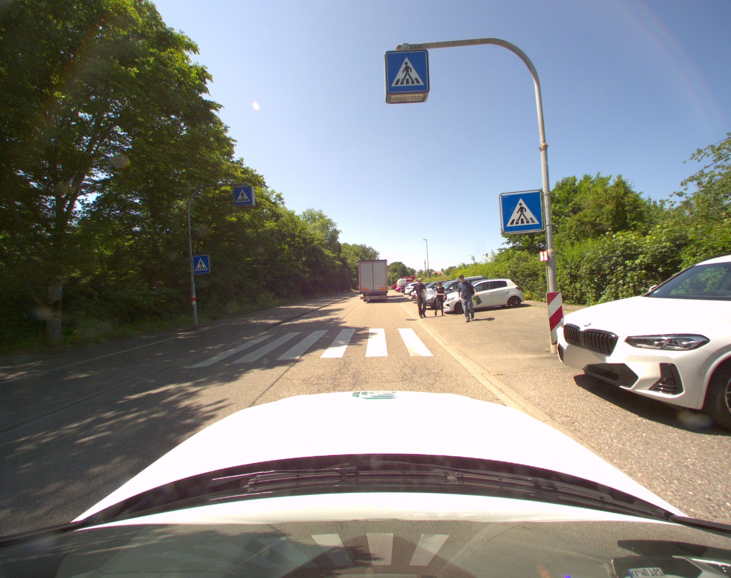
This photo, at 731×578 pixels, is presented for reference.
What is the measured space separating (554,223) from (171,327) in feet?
88.3

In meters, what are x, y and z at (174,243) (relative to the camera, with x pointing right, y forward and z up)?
(-9.67, 13.45, 2.15)

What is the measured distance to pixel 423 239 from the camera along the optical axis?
43.9 m

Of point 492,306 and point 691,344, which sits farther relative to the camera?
point 492,306

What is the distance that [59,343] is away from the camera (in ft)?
29.0

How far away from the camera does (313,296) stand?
41.1m

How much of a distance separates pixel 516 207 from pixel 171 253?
13.8 metres

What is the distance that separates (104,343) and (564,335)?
12668 millimetres

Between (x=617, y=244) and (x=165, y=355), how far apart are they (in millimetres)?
14655

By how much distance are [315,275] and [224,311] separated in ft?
78.2

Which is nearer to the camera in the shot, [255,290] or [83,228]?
[83,228]

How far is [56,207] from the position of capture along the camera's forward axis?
837cm

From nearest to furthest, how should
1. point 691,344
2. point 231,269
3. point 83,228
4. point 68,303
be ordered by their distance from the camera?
point 691,344 → point 83,228 → point 68,303 → point 231,269

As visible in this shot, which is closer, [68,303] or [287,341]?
[287,341]

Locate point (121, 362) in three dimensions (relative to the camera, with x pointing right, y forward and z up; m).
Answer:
(-6.11, 6.71, -1.82)

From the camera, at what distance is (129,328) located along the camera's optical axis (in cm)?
1050

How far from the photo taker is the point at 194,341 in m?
9.35

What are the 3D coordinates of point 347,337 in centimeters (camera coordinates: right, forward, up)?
(-70, 824, -150)

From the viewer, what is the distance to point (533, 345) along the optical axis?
5879mm

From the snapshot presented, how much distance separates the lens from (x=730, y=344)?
8.20 ft

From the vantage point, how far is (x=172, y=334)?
1046cm

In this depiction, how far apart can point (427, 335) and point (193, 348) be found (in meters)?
7.13

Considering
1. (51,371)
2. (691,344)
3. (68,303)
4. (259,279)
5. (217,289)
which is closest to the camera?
(691,344)
